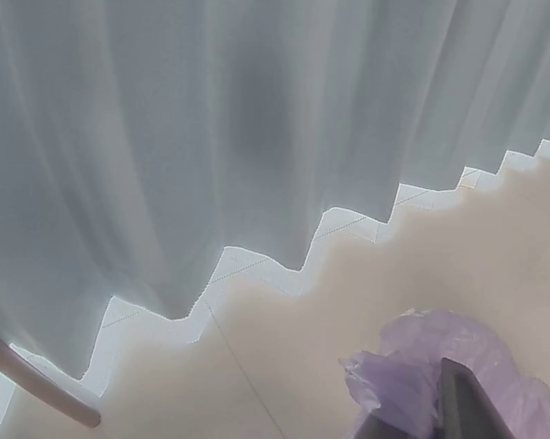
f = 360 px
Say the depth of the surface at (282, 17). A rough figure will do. 35 cm, roughly.
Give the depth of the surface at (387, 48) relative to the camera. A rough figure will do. 48 cm from the camera.
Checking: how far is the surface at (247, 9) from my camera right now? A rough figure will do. Around 37 cm.
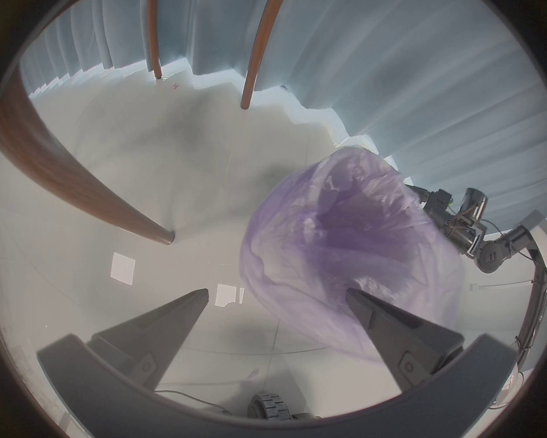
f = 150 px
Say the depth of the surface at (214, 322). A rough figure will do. 28 cm, roughly.
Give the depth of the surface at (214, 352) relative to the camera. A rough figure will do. 26 cm from the camera.
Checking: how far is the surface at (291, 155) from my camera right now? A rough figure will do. Around 42 cm.
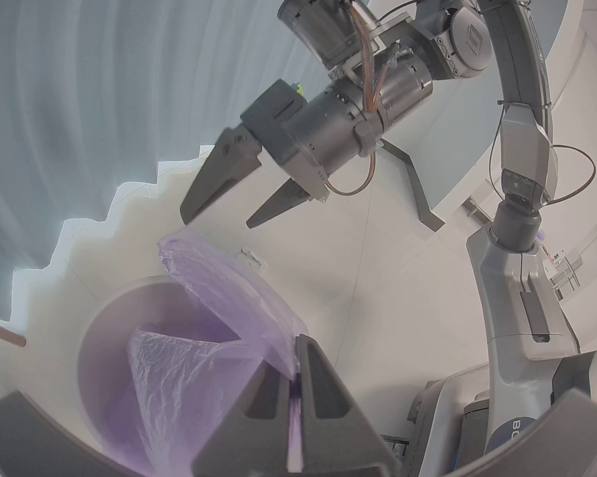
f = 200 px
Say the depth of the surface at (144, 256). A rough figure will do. 44 cm, roughly.
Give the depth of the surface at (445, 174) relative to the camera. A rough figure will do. 107 cm from the camera.
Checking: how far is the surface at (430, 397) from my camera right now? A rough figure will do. Around 29 cm.
